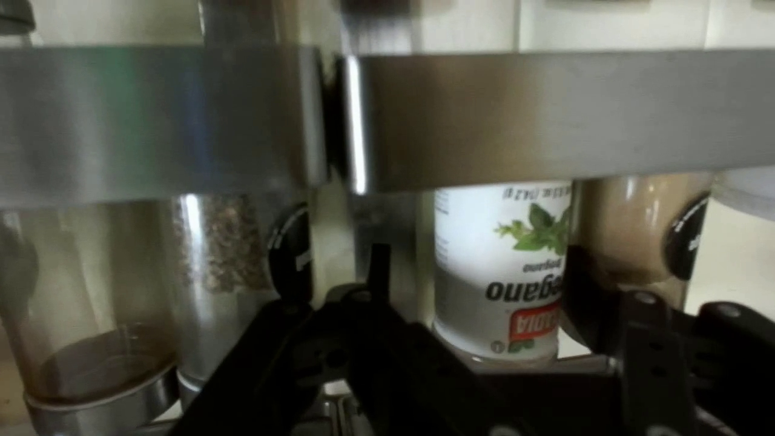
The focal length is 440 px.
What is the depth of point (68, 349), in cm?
12.4
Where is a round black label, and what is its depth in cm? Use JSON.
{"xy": [682, 238], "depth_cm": 14.6}
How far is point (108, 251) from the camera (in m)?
0.12
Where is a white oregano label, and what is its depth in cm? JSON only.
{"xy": [501, 221], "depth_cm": 13.1}
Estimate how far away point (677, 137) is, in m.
0.09
